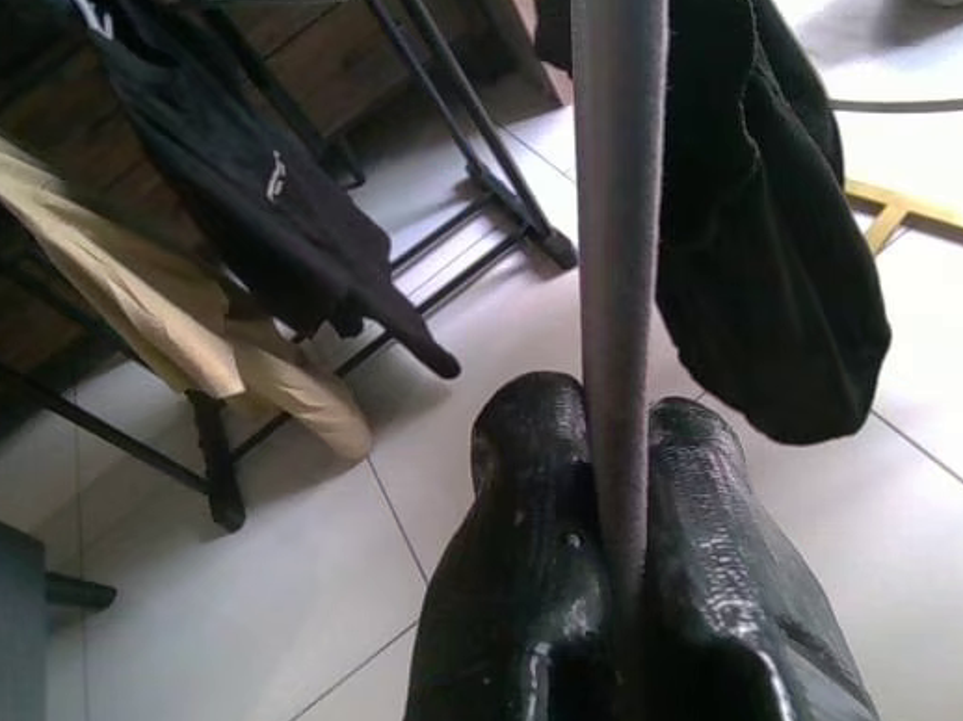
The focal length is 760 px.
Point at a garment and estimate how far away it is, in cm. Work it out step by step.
Location: (194, 326)
Opposite edges: (107, 321), (173, 250)
Size in pixels = √((173 - 107)² + (321 - 250)²) = 97 px
Actual size ≈ 11.0 cm
Distance = focal length × actual size / size in pixels = 760 × 11.0 / 97 = 86.2 cm
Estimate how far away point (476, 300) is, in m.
1.252
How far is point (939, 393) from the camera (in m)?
0.828
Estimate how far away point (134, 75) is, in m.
0.773
